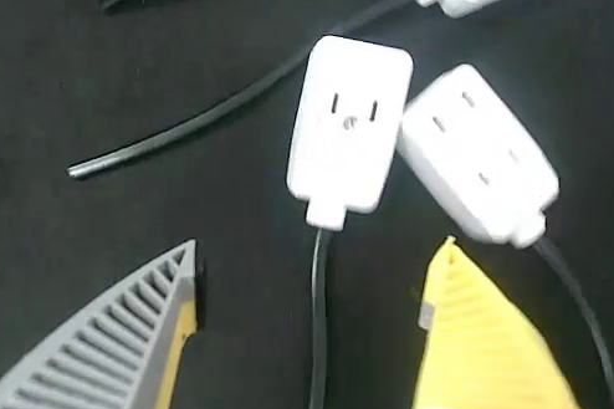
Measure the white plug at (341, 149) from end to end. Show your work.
Actual span ≈ 5.8 cm
Edge pixels: (324, 228), (365, 42)
Apparent span = √((365 - 324)² + (228 - 42)²) = 190 px
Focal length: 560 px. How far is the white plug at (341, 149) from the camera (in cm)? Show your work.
Distance = focal length · actual span / apparent span = 560 · 5.8 / 190 = 17.1 cm
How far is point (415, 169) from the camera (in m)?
0.184
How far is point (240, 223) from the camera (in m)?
0.190
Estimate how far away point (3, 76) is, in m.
0.195
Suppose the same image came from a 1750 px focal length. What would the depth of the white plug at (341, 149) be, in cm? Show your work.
Distance = focal length · actual span / apparent span = 1750 · 5.8 / 190 = 53.4 cm
